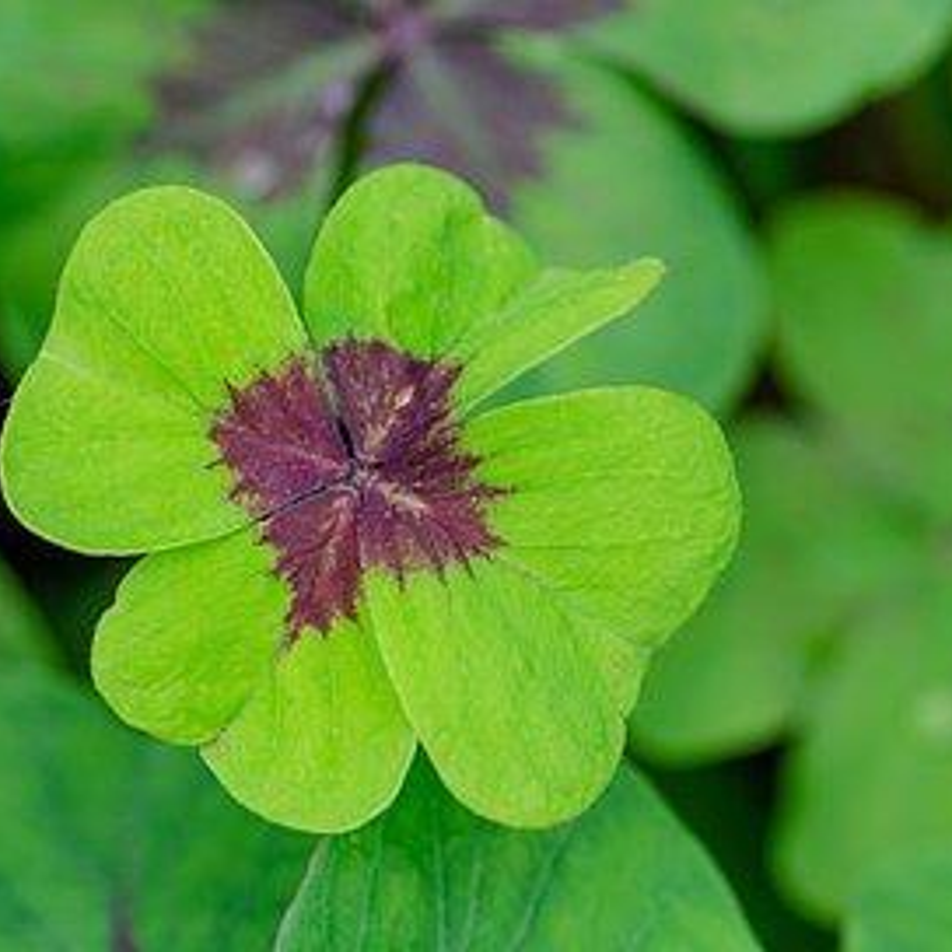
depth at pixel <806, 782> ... 0.28 metres
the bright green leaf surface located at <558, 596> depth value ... 0.21 metres
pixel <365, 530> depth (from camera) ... 0.21 metres
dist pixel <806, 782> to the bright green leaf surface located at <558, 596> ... 0.07 metres
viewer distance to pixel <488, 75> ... 0.27 metres
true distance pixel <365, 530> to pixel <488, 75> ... 0.06 metres
